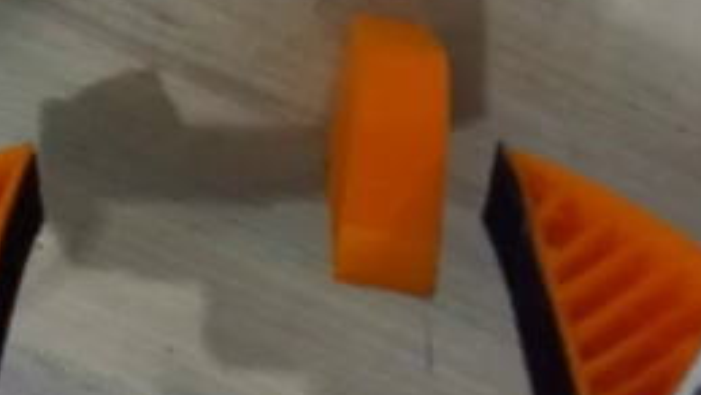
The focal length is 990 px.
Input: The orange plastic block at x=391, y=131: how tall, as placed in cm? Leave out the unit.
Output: 9.0
